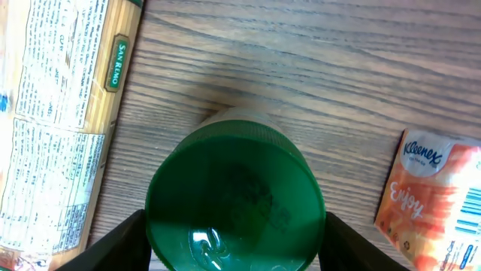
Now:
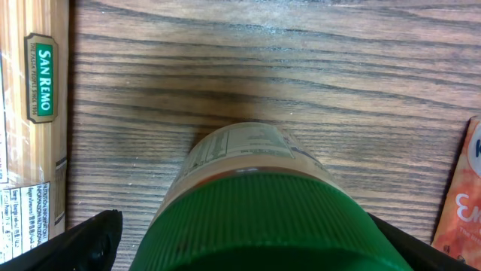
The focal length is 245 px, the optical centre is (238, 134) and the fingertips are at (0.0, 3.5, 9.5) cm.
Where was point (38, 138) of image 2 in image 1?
[106, 101]
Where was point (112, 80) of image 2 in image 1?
[157, 71]
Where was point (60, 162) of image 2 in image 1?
[112, 122]
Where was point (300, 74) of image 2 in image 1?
[288, 83]
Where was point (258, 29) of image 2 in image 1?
[263, 49]
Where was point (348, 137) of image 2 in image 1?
[318, 132]
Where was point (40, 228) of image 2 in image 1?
[93, 167]
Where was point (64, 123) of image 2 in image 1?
[120, 96]
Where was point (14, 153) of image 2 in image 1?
[91, 108]
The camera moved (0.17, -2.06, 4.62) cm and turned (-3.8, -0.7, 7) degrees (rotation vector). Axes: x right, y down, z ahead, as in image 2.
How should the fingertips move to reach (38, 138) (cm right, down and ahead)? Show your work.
Same point in image 1: (106, 101)
Lens distortion: small
Corrected for the turn = (106, 101) rotated by (3.8, 0.7, -7) degrees = (105, 101)
Shift in x = 105 - 38 = 67 px
Pixels from centre = 105 - 238 = -133 px
Depth = (focal length × move right - pixels from centre × move ahead) / shift = (245 × 0.17 - (-133) × 4.62) / 67 = (41.65 - (-614.46)) / 67 = 656.11 / 67 = 9.8 cm
Right of the camera = (x - centre x) × depth / focal length = (38 - 238) × 9.8 / 245 = -8.0 cm
Down from the camera = (y - centre y) × depth / focal length = (138 - 134) × 9.8 / 245 = 0.2 cm
Offset = (right, down, depth) - fingertips = (-8.0, 0.2, 9.8) - (0.0, 3.5, 9.5) = (-8.0, -3.3, 0.3) cm
Would the fingertips close on that exact spot? no
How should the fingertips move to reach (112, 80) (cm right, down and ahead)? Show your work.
Same point in image 1: (157, 71)
Lens distortion: small
Corrected for the turn = (157, 71) rotated by (3.8, 0.7, -7) degrees = (151, 64)
Shift in x = 151 - 112 = 39 px
Pixels from centre = 151 - 238 = -87 px
Depth = (focal length × move right - pixels from centre × move ahead) / shift = (245 × 0.17 - (-87) × 4.62) / 39 = (41.65 - (-401.94)) / 39 = 443.59 / 39 = 11.4 cm
Right of the camera = (x - centre x) × depth / focal length = (112 - 238) × 11.4 / 245 = -5.9 cm
Down from the camera = (y - centre y) × depth / focal length = (80 - 134) × 11.4 / 245 = -2.5 cm
Offset = (right, down, depth) - fingertips = (-5.9, -2.5, 11.4) - (0.0, 3.5, 9.5) = (-5.9, -6.0, 1.9) cm
Would the fingertips close on that exact spot? no
